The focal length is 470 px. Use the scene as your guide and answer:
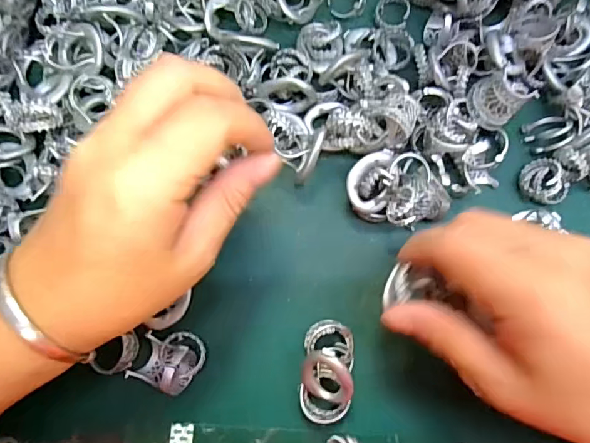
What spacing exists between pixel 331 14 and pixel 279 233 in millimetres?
145

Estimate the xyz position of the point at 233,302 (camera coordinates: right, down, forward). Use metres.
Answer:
(-0.036, 0.048, 0.277)

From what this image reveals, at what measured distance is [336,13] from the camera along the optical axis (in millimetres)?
300

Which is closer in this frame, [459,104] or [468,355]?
[468,355]

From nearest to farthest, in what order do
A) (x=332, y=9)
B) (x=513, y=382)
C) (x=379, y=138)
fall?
(x=513, y=382) → (x=379, y=138) → (x=332, y=9)

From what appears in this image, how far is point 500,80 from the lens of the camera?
0.851ft

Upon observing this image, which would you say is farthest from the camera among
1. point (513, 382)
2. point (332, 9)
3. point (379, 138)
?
point (332, 9)

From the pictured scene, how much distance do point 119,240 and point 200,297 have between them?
4.62 inches

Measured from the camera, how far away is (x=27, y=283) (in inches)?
6.93

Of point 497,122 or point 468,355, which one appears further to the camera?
point 497,122

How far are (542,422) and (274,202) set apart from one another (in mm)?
177

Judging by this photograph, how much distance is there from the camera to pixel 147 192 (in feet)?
0.534

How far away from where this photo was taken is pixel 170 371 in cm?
25.0

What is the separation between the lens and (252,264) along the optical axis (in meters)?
0.280

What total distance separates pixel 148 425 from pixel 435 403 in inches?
6.37

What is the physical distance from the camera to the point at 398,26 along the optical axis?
11.79 inches

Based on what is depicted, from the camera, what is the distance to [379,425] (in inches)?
10.31

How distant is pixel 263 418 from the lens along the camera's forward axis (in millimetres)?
267

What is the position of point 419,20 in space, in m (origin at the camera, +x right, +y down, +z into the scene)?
(0.081, -0.130, 0.302)

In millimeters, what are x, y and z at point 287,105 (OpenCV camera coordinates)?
(-4, -70, 286)

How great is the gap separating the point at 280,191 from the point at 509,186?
0.461 ft

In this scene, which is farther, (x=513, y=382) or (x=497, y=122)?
(x=497, y=122)

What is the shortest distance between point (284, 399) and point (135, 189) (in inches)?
6.36
